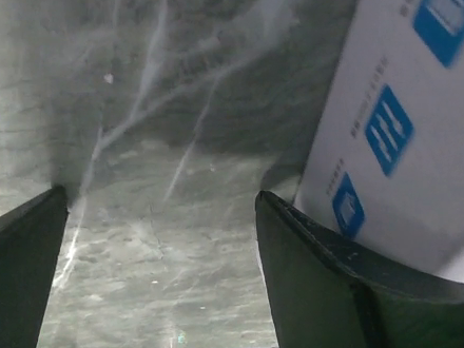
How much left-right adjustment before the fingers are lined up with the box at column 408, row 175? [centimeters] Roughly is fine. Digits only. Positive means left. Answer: -6
